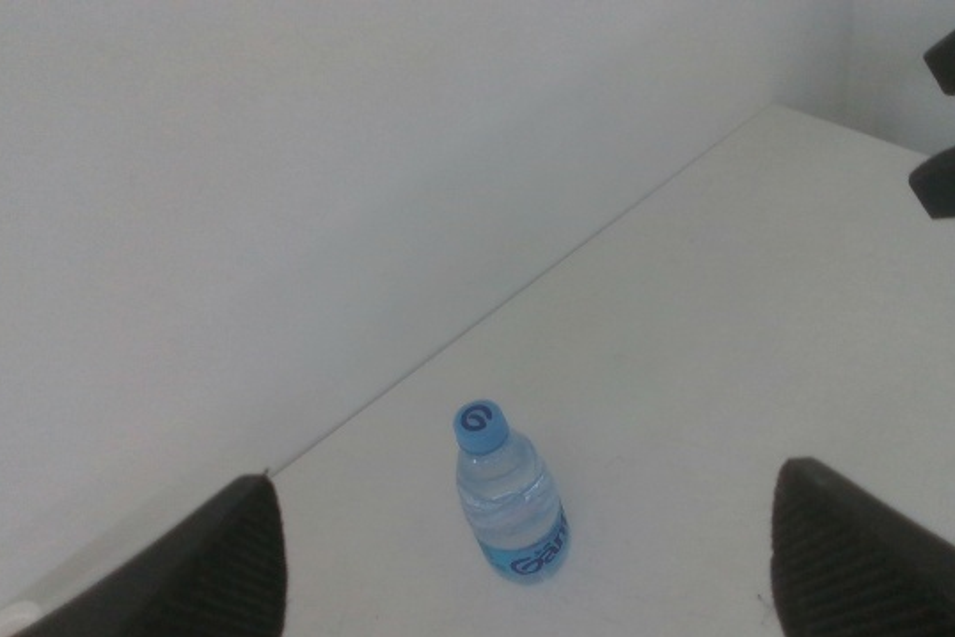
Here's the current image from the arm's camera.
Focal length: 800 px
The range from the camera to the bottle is 49.9 centimetres.
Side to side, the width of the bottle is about 5.9 centimetres.
